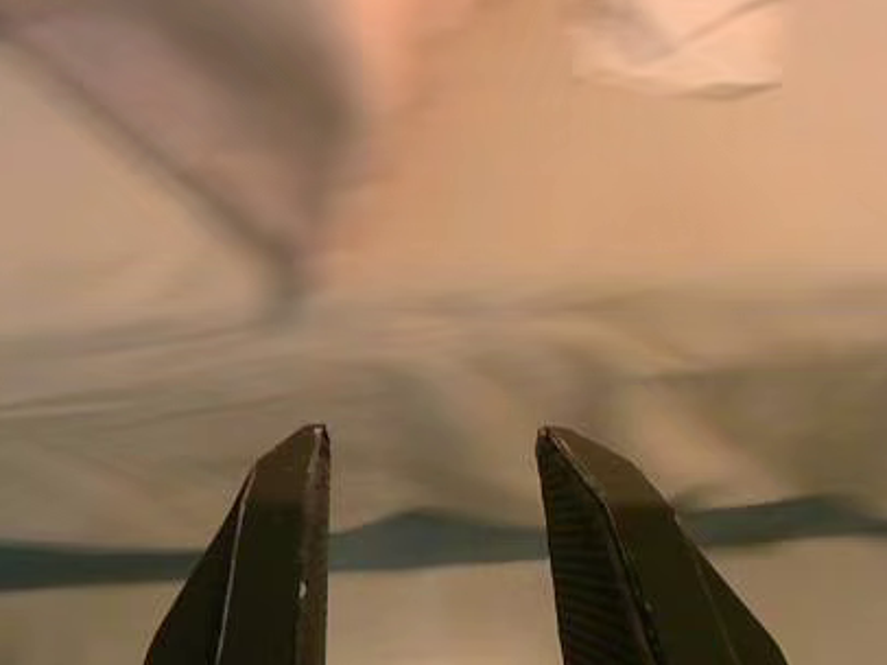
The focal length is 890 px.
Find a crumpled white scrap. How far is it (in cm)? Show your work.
Position in the image: (687, 33)
Endpoints: (571, 33), (781, 33)
Span in pixels = 781 - 571 = 210 px
Real span: about 11.2 cm
Distance from the camera = focal length * real span / span in pixels = 890 * 11.2 / 210 = 47.5 cm
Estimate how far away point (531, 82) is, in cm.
42.6
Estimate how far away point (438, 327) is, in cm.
37.9
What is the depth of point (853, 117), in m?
0.43
